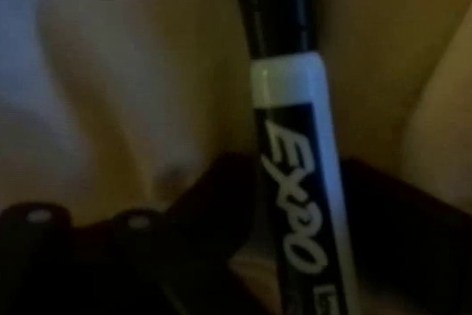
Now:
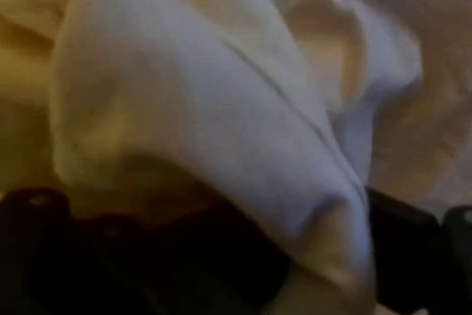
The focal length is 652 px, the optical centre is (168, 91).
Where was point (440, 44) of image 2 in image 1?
out of view
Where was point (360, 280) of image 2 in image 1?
on the gripper
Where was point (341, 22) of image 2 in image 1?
out of view
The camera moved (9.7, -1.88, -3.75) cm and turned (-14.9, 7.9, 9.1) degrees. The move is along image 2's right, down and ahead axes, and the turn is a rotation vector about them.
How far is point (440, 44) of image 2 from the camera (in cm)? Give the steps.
In image 1: out of view, so can't triangulate
Depth by eye ≈ 20.4 cm
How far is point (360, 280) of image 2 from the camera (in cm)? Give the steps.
In image 1: it moves with the camera, so can't triangulate
Depth by eye ≈ 11.2 cm
